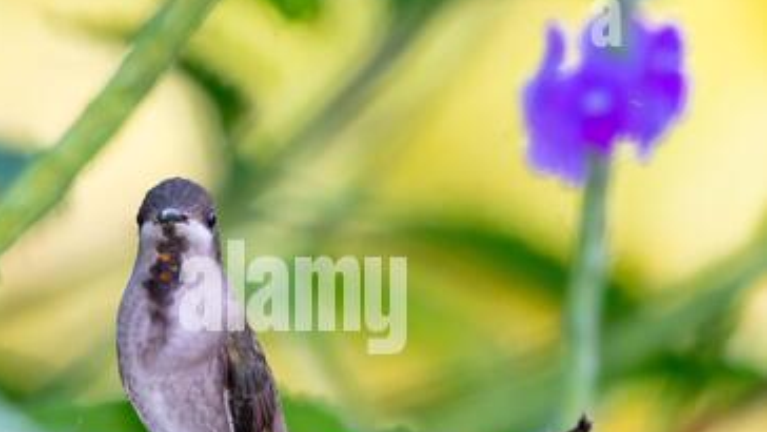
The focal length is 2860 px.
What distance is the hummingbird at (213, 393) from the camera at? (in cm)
62.6
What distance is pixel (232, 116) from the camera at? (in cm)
75.9
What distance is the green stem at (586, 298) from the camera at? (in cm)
63.2
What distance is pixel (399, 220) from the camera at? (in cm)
78.5
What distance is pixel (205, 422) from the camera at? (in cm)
62.3
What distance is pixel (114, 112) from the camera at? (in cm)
45.5
